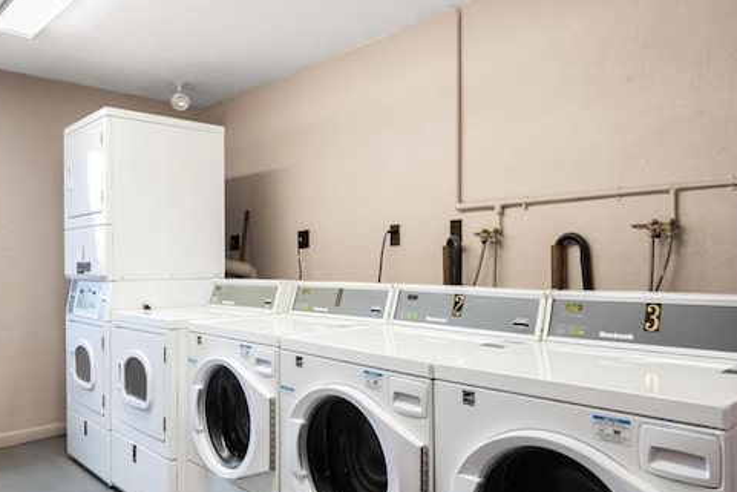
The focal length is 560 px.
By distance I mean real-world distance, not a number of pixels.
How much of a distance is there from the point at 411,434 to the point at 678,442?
26.8 inches

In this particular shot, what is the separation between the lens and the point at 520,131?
2.61 metres

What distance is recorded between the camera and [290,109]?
3.79 meters

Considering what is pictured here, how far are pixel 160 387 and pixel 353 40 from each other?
2162 mm

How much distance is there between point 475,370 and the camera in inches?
56.6

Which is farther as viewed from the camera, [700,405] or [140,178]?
[140,178]

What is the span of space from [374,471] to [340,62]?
8.18ft

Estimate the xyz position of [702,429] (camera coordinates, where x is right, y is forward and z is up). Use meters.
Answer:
(0.63, 1.08, -0.35)

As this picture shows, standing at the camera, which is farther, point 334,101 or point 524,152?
point 334,101

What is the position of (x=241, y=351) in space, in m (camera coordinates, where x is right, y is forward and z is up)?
(-0.50, 2.18, -0.42)

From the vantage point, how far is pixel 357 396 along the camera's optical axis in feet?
5.54

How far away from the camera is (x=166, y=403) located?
2.52 m

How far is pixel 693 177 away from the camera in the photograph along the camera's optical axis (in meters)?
2.12

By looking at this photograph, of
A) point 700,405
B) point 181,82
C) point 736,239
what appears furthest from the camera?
point 181,82

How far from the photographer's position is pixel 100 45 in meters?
3.24

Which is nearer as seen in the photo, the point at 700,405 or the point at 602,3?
the point at 700,405

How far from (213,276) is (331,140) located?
1.12m

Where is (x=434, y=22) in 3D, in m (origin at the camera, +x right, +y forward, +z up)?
(0.34, 2.96, 1.15)

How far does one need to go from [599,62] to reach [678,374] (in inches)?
57.3

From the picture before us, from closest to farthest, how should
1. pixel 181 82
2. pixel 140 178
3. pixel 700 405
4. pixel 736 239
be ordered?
pixel 700 405
pixel 736 239
pixel 140 178
pixel 181 82

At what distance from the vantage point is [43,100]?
150 inches

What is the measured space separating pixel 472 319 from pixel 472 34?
1475 millimetres

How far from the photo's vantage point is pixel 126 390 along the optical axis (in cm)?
285
